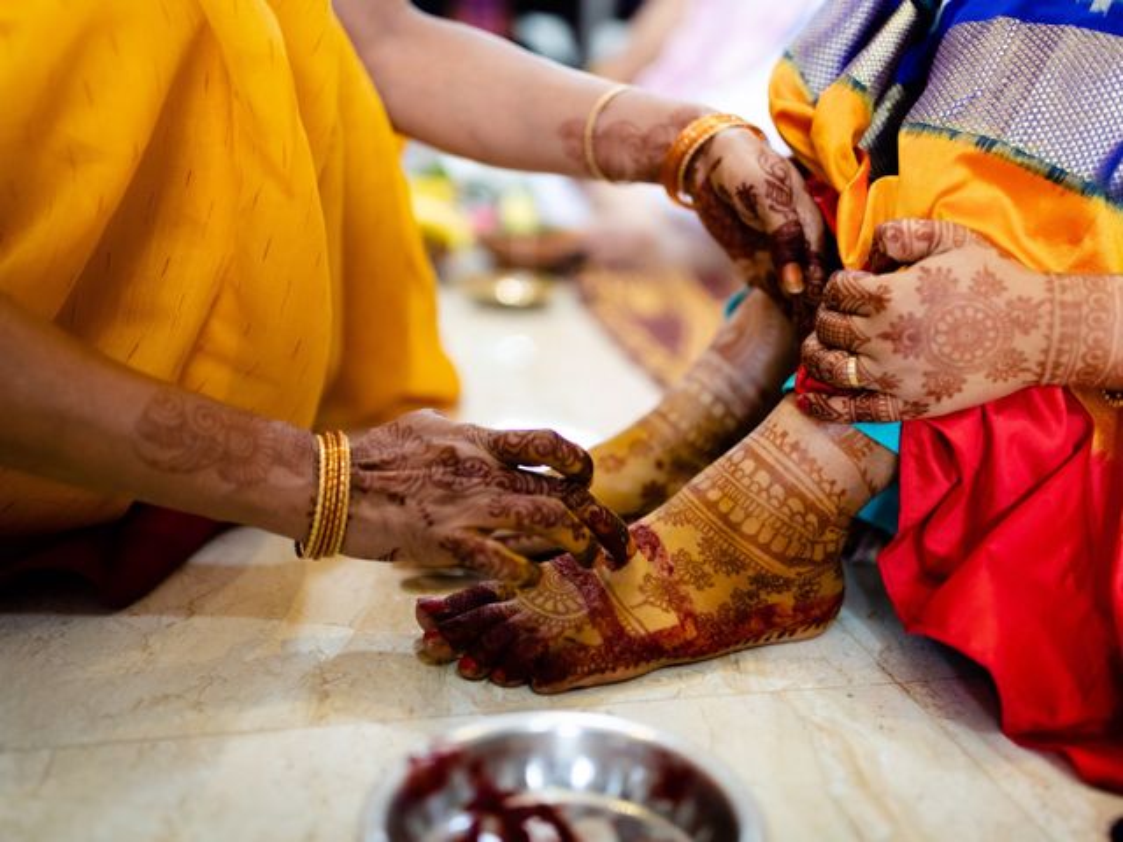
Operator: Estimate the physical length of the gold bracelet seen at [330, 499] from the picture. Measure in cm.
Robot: approx. 6.3 cm
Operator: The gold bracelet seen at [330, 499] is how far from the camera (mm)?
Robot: approx. 869 mm
